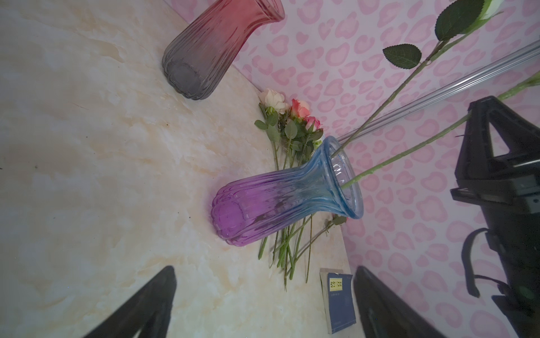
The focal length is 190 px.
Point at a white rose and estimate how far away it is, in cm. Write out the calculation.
Position in the image: (272, 99)
Opposite edges: (260, 93), (288, 107)
Apparent span = √((288 − 260)² + (107 − 93)²) = 31 px
Physical span ≈ 10.3 cm
Depth = focal length × physical span ÷ apparent span = 190 × 10.3 ÷ 31 = 63.1 cm
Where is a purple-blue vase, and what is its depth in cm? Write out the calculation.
Position in the image: (263, 202)
Opposite edges: (219, 235), (354, 172)
Apparent span = √((354 − 219)² + (235 − 172)²) = 149 px
Physical span ≈ 22.4 cm
Depth = focal length × physical span ÷ apparent span = 190 × 22.4 ÷ 149 = 28.6 cm
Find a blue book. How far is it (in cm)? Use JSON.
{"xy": [340, 316], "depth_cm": 52.5}
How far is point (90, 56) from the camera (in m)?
0.26
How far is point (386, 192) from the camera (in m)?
0.77
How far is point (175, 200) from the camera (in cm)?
28.8
